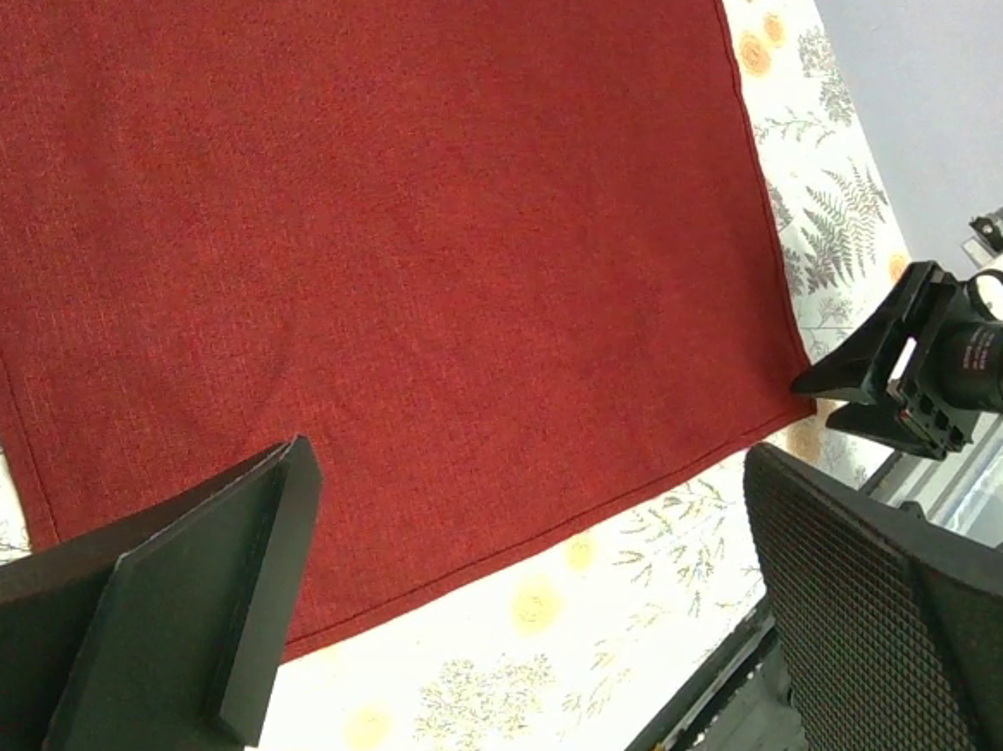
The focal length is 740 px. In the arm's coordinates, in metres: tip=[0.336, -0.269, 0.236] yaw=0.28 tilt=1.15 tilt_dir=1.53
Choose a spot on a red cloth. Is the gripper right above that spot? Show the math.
Red cloth: at (342, 176)
Where the gripper would land: (246, 472)
Error right in the image ≈ 0.036 m
Error up in the image ≈ 0.147 m
Image right, in the arm's axes = (cos(yaw), sin(yaw)) = (cos(0.28), sin(0.28)) = (0.961, 0.276)
Image up, in the arm's axes = (-sin(yaw), cos(yaw)) = (-0.276, 0.961)
Move = error right * image right + error up * image up = 0.036 * (0.961, 0.276) + 0.147 * (-0.276, 0.961) = (-0.006, 0.151) m
New position = tip + move = (0.336, -0.269) + (-0.006, 0.151) = (0.330, -0.118) m
Length of the move = sqrt((-0.006)^2 + 0.151^2) = 0.151 m
Lined up (within 0.02 m)? 0.151 >= 0.02, so no
